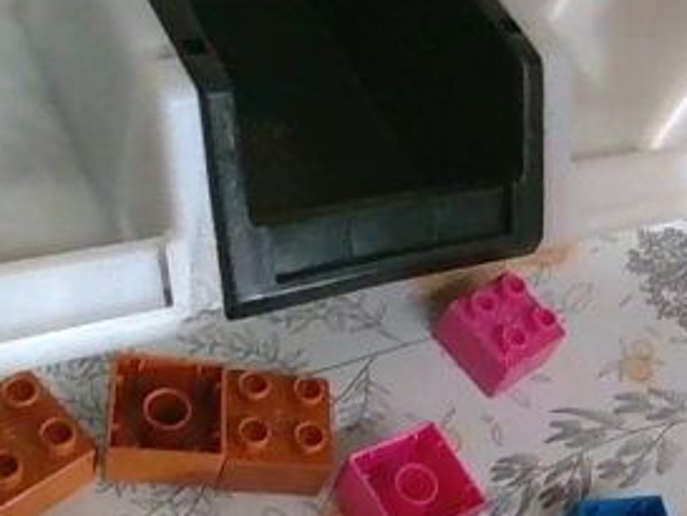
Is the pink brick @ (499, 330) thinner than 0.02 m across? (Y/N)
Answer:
N
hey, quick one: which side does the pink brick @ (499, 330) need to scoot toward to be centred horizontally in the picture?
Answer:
Left
